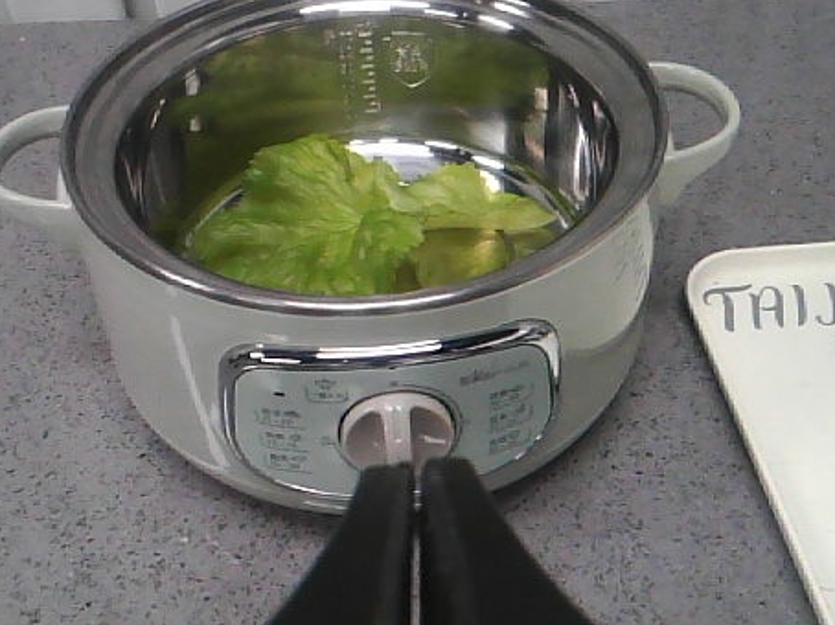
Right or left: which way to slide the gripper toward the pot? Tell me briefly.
My answer: left.

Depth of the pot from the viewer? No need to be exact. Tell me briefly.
Approximately 30 cm.

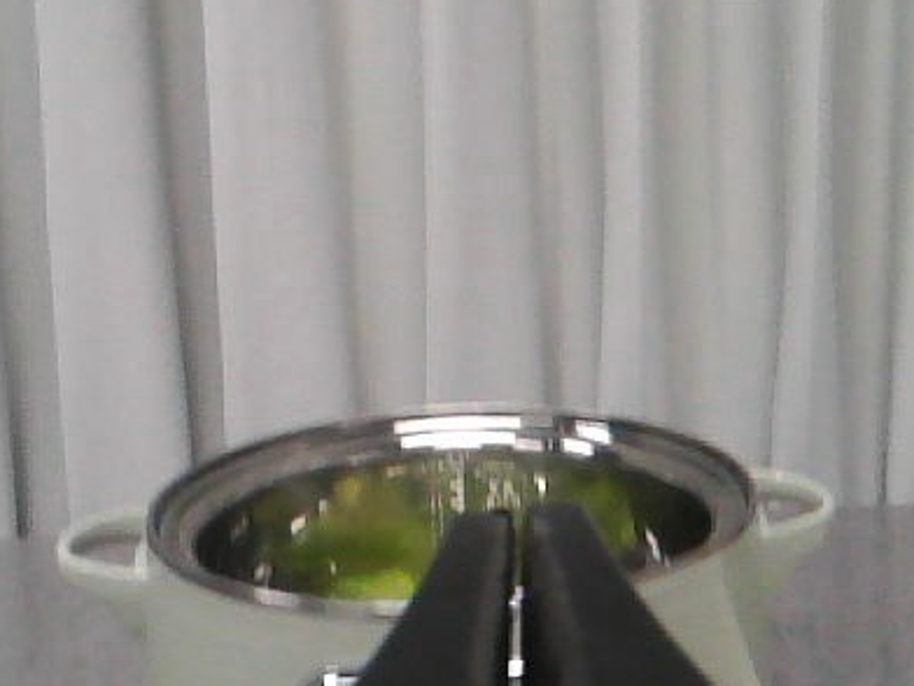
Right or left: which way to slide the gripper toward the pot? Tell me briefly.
My answer: left.

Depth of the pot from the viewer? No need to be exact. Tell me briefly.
Approximately 36 cm.

